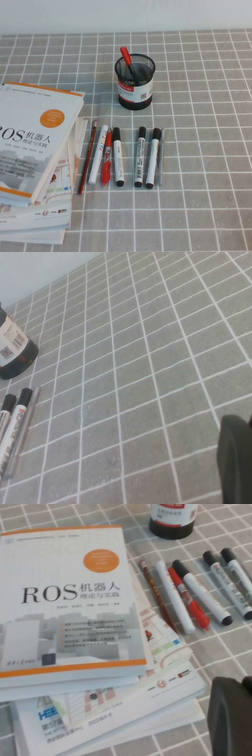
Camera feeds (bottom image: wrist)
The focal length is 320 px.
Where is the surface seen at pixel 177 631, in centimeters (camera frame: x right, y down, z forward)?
(7.3, 0.2, 45.1)

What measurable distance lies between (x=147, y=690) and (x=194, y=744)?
0.077 meters

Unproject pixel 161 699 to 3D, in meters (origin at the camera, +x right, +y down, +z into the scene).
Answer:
(0.041, 0.080, 0.366)

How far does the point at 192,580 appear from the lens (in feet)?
1.617

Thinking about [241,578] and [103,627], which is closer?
[103,627]

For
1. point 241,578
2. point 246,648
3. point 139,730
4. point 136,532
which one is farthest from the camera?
point 136,532

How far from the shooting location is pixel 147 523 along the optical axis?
23.85 inches

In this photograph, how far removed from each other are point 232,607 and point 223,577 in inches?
2.12

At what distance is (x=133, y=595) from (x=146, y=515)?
27.4cm

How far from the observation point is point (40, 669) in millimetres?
347

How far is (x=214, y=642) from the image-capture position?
17.35 inches

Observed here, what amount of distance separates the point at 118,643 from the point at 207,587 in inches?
8.24

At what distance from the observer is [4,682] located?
13.67 inches

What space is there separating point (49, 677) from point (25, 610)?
0.329ft

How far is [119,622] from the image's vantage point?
387 millimetres

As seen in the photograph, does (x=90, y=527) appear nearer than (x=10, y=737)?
No

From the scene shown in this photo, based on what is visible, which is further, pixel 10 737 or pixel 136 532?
pixel 136 532

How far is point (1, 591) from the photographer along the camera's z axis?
41.9 cm

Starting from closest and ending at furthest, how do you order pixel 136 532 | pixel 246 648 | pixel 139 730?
1. pixel 139 730
2. pixel 246 648
3. pixel 136 532

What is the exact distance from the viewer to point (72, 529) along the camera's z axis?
0.496 m

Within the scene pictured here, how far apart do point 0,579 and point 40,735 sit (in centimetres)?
21.9

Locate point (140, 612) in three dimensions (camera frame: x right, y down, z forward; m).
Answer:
(0.020, -0.023, 0.425)

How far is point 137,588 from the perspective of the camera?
0.483m
